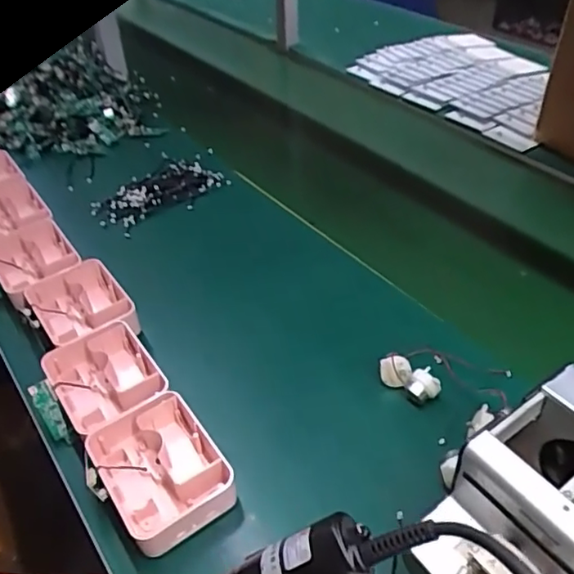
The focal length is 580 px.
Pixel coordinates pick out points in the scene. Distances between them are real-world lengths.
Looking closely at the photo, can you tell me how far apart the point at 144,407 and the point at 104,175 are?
0.53 meters

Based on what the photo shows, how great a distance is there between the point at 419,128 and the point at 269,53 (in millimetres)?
525

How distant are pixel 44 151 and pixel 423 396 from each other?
2.631 feet

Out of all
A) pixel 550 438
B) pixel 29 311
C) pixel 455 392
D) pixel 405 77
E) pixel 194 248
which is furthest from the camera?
pixel 405 77

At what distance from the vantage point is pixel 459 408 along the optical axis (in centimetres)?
60.0

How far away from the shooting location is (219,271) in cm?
83.5

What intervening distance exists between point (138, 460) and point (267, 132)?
74.2 centimetres

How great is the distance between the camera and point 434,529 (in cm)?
27.7

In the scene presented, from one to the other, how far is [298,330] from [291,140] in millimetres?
472

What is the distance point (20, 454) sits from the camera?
49.78 inches

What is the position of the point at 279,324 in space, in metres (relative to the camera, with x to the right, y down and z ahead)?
(-0.010, 0.050, 0.781)

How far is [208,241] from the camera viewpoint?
2.825 ft

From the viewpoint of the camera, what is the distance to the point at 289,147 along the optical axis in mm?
1124

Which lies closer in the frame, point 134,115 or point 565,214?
point 565,214

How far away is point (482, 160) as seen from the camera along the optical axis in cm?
103.5

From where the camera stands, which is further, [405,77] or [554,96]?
[405,77]

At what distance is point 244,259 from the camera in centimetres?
83.6

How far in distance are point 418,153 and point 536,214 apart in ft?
0.86

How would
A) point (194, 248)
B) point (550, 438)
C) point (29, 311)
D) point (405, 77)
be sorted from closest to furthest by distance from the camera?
point (550, 438)
point (29, 311)
point (194, 248)
point (405, 77)

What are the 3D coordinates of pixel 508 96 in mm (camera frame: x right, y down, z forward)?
(444, -382, 1174)

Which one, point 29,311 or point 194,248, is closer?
point 29,311

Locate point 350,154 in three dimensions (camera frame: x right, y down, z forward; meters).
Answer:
(0.115, -0.239, 1.058)

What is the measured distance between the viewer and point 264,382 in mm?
745
